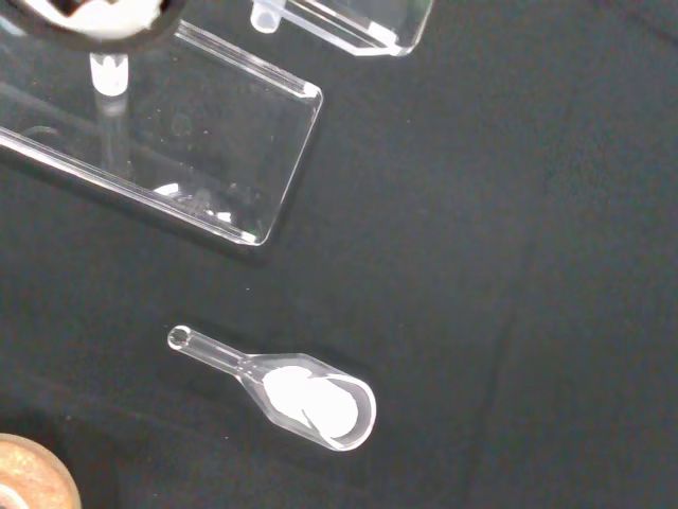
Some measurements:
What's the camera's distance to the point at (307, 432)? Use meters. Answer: 0.313m.
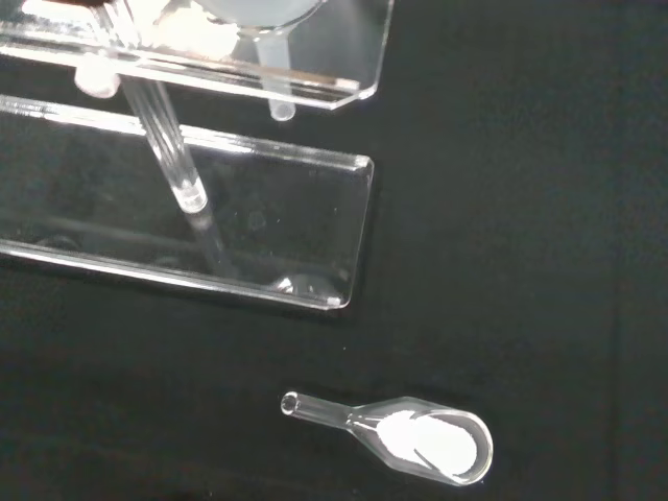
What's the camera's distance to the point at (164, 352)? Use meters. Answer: 0.339m.
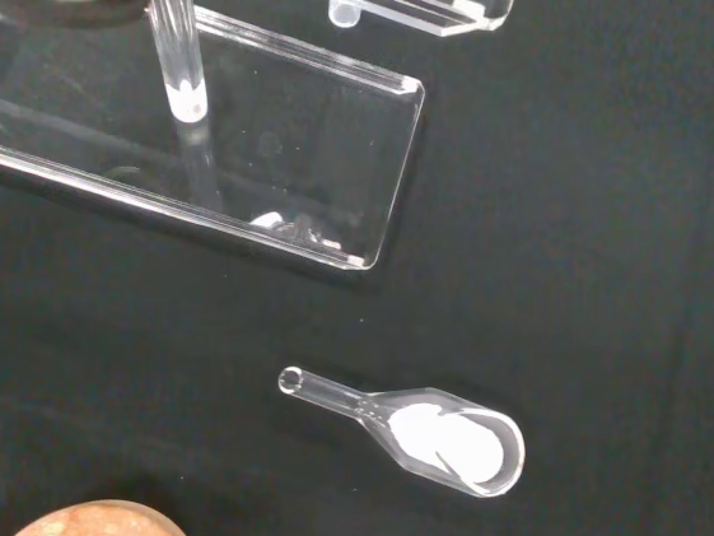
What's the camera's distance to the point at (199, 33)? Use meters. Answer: 0.361m.
